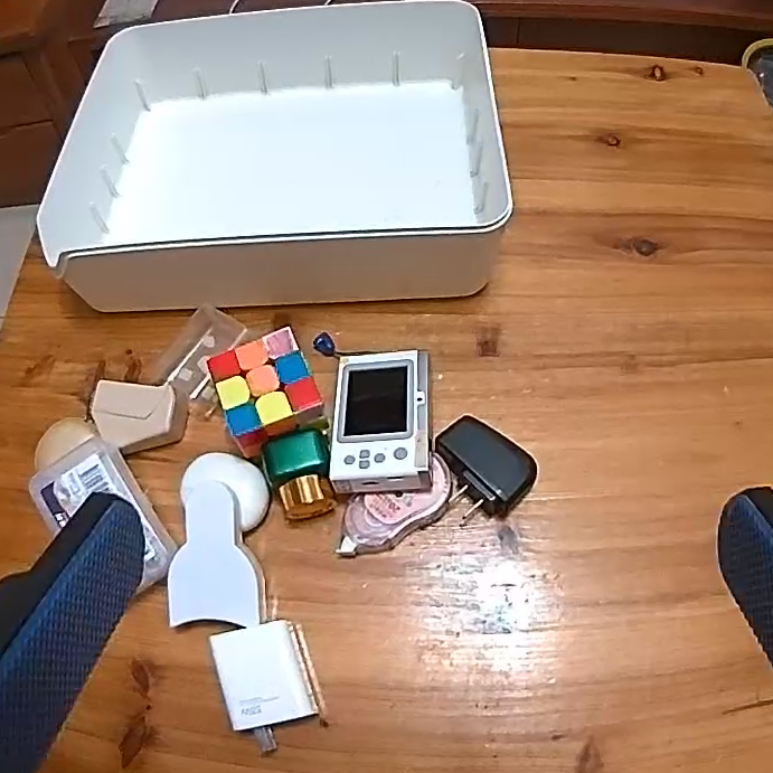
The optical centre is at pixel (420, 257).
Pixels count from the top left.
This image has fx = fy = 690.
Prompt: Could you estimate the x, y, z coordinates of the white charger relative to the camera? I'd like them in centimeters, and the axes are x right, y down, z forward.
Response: -8.7, 19.5, 31.0

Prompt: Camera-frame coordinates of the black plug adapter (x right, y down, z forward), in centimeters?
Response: 2.9, 9.2, 37.9

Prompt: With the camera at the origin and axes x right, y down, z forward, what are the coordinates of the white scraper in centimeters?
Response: -11.5, 13.8, 34.1

